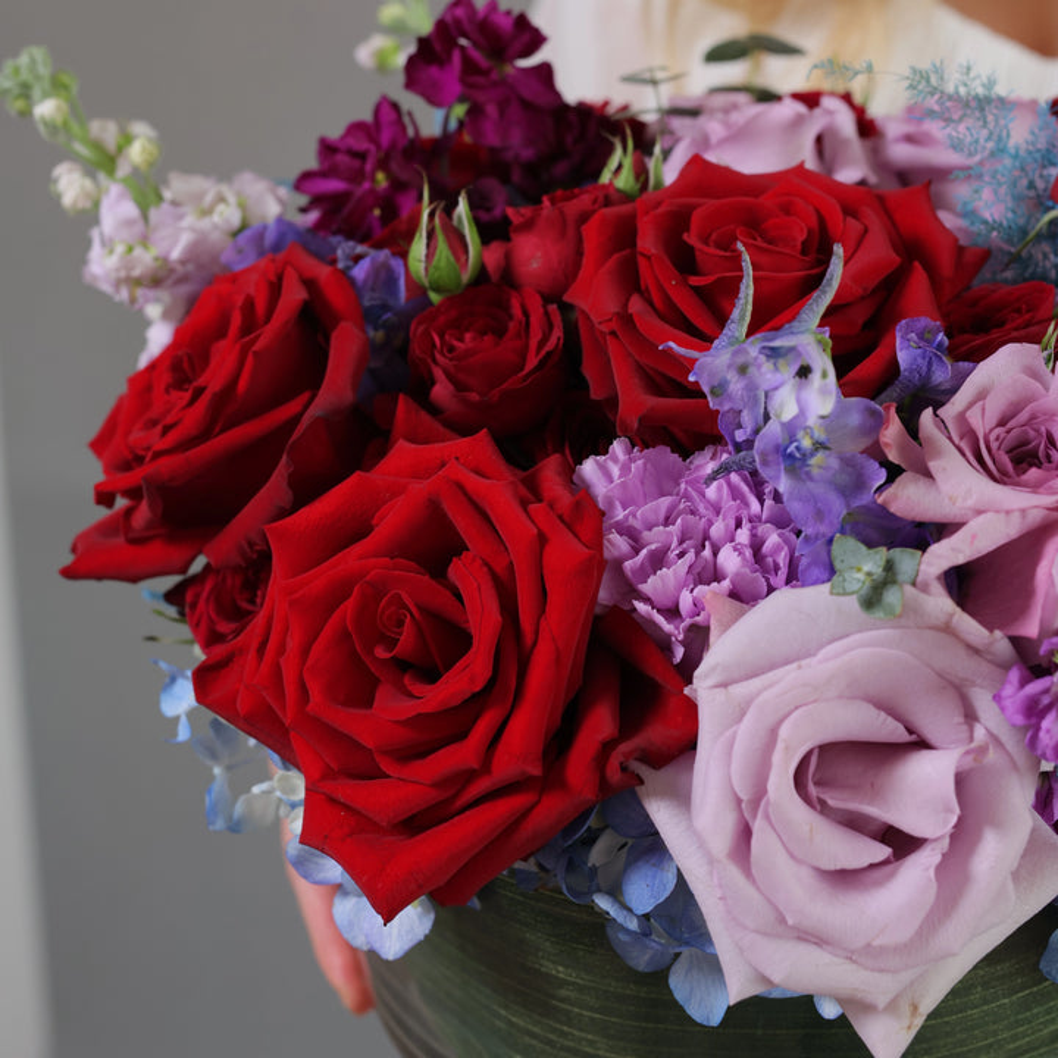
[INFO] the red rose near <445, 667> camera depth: 42cm
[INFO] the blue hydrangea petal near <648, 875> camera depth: 42cm
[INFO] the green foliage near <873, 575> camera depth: 38cm
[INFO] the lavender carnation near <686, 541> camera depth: 43cm
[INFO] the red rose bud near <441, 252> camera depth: 51cm
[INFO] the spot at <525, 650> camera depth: 41cm
